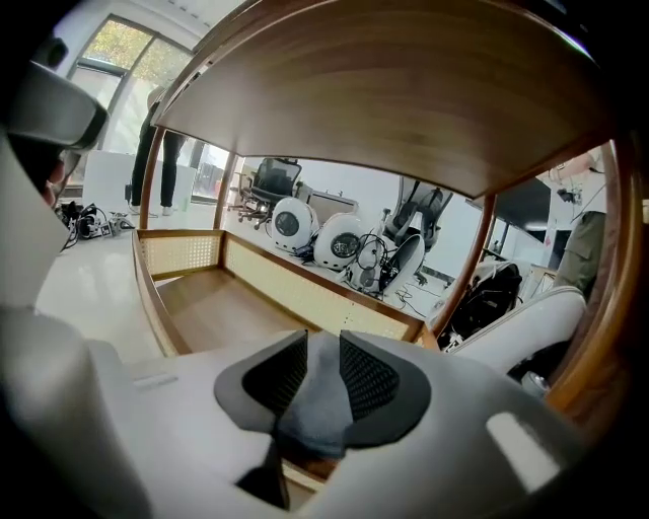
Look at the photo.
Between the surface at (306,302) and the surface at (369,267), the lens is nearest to the surface at (306,302).
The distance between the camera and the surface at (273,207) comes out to 1.84 metres.
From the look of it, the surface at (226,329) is 0.29 metres from the camera.
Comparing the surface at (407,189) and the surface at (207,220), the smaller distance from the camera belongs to the surface at (407,189).
